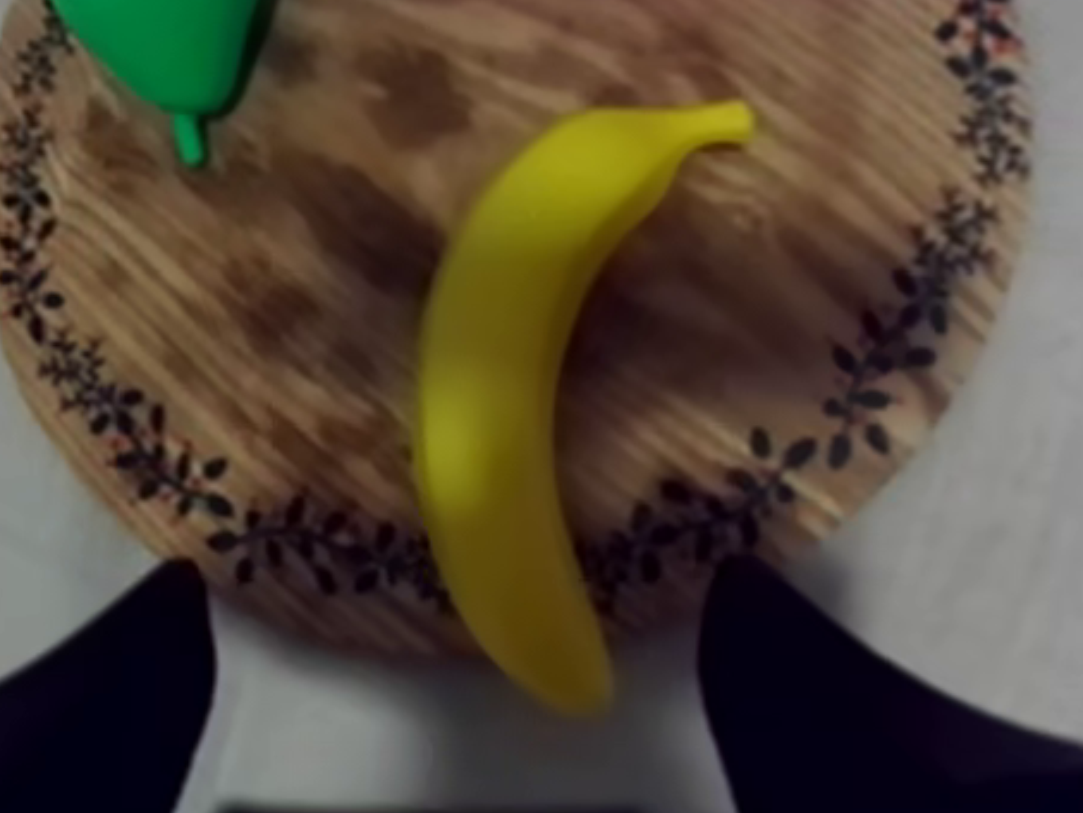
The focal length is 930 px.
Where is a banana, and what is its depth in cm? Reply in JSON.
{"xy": [574, 192], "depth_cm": 20.1}
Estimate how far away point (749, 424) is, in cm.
21.4
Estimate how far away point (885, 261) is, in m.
0.208
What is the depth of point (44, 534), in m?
0.254
